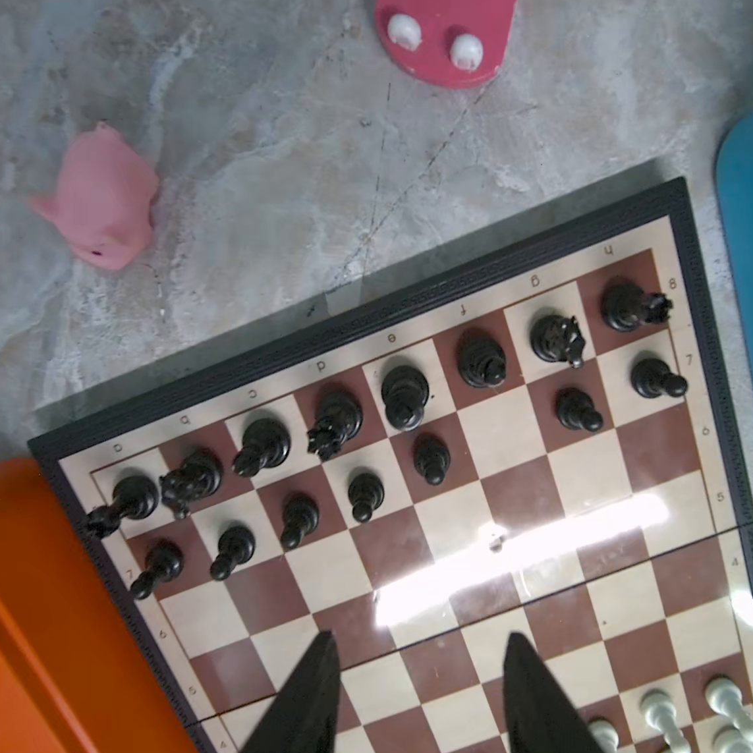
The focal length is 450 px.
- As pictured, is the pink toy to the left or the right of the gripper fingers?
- Left
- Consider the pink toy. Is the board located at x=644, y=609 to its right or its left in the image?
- Right
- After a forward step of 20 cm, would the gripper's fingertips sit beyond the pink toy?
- Yes
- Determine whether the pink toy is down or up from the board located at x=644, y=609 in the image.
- Up
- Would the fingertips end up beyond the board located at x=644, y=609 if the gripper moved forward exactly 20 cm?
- Yes
